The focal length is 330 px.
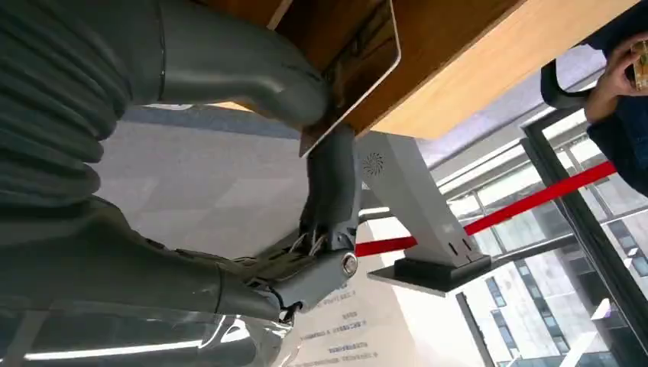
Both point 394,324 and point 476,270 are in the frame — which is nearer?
point 476,270

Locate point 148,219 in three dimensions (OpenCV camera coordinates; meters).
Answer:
(-1.328, 0.250, 2.482)

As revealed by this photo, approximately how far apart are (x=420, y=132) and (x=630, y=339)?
3.89m

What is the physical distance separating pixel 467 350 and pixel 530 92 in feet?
8.04

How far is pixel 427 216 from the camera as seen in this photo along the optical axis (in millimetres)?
1169

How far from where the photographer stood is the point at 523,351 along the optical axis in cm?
354.2

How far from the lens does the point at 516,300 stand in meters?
3.61

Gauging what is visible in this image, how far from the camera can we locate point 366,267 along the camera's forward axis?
3308mm

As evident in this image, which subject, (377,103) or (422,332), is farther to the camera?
(422,332)

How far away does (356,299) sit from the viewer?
3368mm

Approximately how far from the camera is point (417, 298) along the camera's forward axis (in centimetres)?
318.9

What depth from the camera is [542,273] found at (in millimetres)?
3458

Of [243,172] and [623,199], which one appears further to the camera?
[623,199]

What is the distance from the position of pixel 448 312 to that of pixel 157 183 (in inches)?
116.80

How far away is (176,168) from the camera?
1.96 m

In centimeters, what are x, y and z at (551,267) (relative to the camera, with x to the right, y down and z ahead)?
(235.6, 85.2, 340.3)

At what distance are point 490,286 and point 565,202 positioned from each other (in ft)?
4.70
